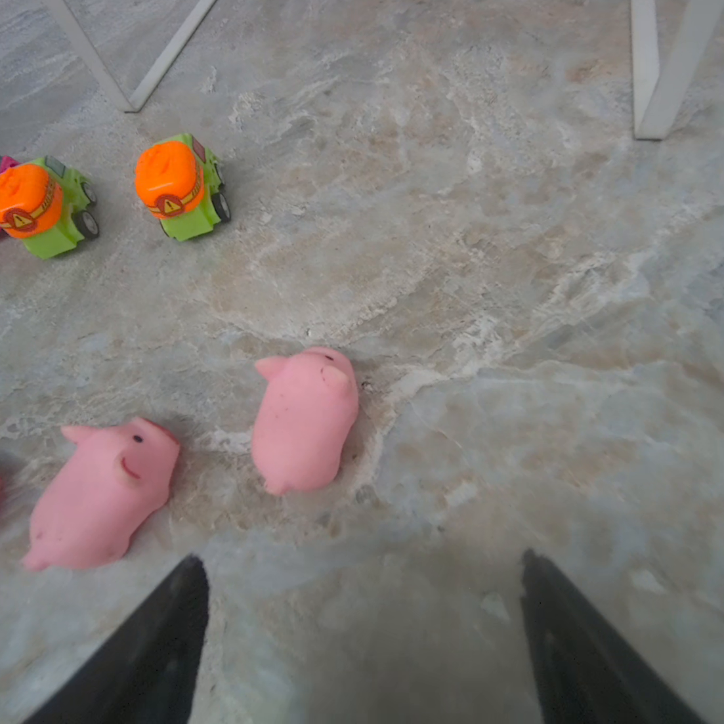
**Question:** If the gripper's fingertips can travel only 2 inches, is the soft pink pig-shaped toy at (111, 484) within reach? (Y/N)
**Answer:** N

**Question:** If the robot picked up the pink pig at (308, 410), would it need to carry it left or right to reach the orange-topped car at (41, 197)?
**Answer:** left

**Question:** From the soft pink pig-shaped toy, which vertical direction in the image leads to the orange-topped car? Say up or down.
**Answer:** up

